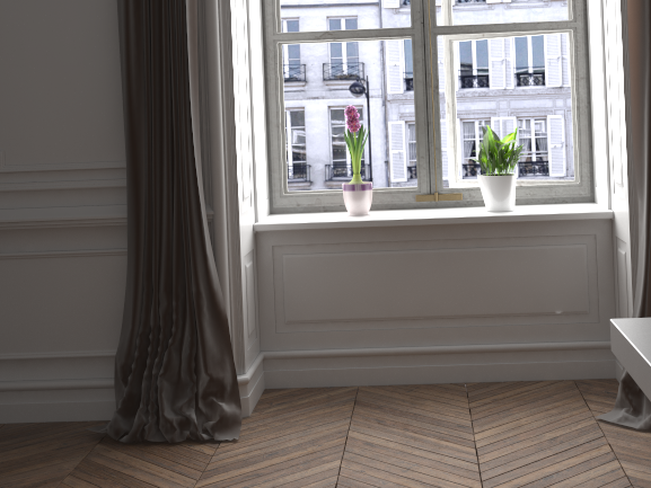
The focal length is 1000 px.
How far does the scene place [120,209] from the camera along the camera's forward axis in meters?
3.88

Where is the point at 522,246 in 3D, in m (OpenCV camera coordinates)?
(0.82, 0.01, 4.13)

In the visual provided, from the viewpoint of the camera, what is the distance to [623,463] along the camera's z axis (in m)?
3.21

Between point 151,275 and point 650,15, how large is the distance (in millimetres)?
2073

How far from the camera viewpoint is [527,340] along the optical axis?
13.7ft

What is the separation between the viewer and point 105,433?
384cm

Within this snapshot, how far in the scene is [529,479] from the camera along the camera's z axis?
3.14 m

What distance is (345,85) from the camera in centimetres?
724

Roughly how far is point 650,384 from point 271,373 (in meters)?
2.87

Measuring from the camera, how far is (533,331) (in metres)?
4.17

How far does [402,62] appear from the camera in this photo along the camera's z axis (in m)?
7.21

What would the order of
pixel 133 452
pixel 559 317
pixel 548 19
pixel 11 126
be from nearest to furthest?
pixel 133 452 < pixel 11 126 < pixel 559 317 < pixel 548 19

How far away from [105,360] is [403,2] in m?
4.10

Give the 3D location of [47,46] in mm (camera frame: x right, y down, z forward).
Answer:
(-1070, -761, 3848)

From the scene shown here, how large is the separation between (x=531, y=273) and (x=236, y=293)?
1.22m

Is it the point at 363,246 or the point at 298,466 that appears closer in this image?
the point at 298,466

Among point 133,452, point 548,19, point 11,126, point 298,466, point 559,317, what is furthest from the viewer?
point 548,19

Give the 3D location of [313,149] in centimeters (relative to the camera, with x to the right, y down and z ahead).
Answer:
(-9, -69, 730)

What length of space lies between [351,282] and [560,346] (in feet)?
2.94

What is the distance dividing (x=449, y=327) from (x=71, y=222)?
5.16 feet

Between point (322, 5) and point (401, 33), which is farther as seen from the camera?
point (322, 5)

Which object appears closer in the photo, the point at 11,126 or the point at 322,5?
the point at 11,126

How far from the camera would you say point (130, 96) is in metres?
3.71
